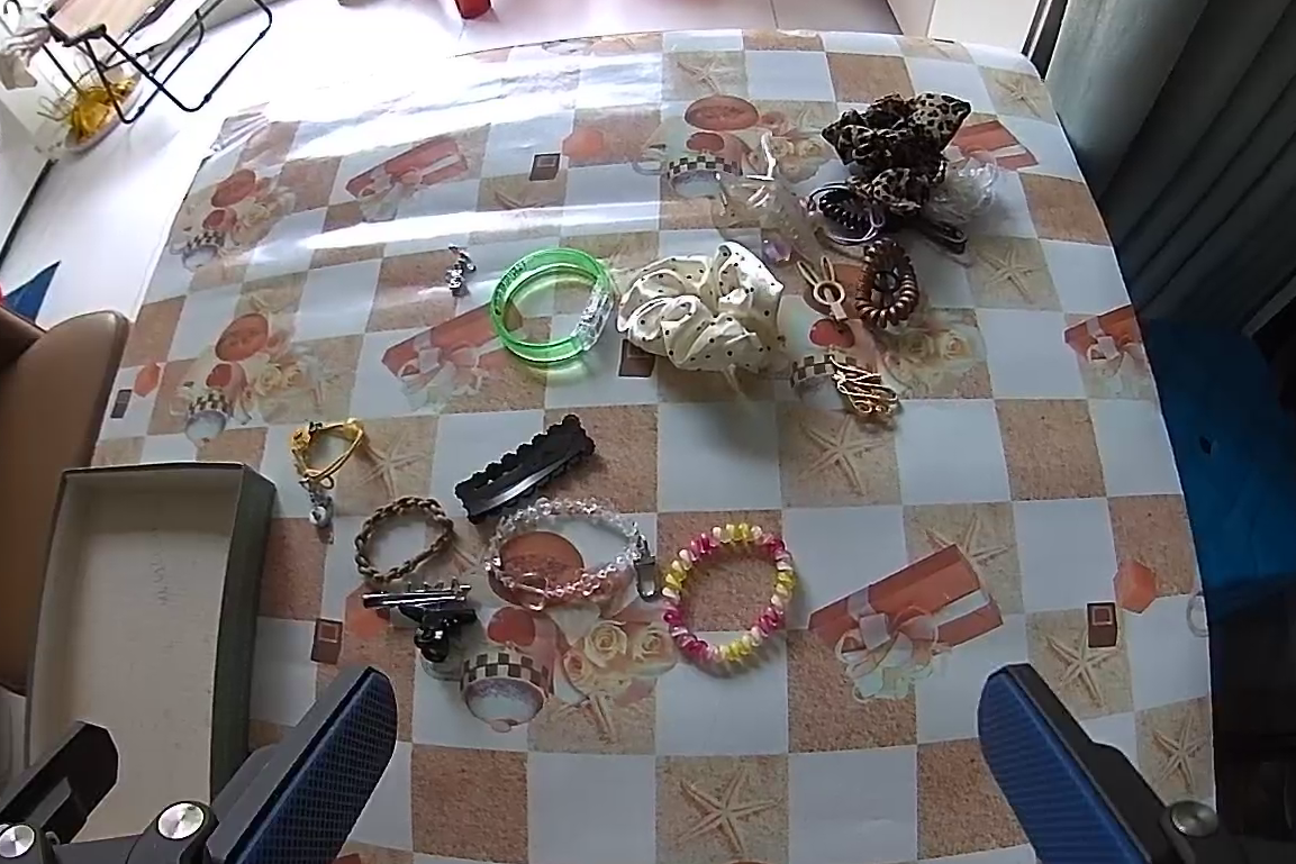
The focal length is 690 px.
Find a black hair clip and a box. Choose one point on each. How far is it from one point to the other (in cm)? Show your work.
Black hair clip: at (506, 482), depth ≈ 38.1 cm
Box: at (150, 603), depth ≈ 36.6 cm
Difference across the image ≈ 28.0 cm
Depth difference = 38.1 - 36.6 = 1.5 cm
Total distance = sqrt(difference across the image^2 + depth difference^2) = sqrt(28.0^2 + 1.5^2) = 28.0 cm
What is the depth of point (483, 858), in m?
0.315
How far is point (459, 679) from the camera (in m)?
0.349
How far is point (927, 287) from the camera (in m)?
0.414
